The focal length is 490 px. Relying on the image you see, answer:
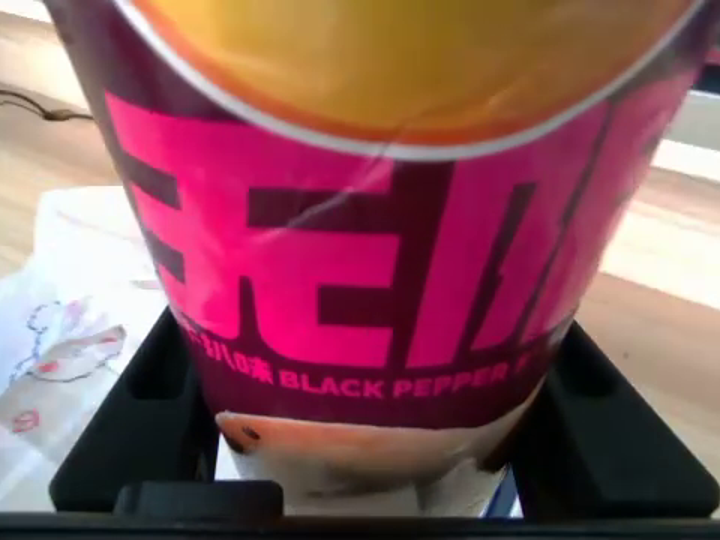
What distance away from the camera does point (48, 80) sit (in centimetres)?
73.9

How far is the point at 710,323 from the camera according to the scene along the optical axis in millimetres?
420

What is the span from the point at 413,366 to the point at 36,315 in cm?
35.2

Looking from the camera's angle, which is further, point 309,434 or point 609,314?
point 609,314

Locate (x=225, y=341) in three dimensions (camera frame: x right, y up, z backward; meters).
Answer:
(-0.018, -0.009, -0.063)

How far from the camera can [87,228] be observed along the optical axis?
0.358 m

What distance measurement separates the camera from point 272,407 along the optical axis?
0.069 metres

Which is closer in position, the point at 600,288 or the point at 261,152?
the point at 261,152

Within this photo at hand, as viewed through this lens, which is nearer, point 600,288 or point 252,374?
point 252,374

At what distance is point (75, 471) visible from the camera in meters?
0.067

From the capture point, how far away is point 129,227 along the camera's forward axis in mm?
369

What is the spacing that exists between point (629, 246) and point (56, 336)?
1.601 feet

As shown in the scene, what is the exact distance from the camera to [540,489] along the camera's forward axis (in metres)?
0.086

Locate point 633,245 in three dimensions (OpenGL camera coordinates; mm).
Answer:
(248, 22, -471)

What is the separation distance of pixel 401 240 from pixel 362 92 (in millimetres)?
15

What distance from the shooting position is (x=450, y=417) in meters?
0.070

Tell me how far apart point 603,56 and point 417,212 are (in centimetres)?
2.0
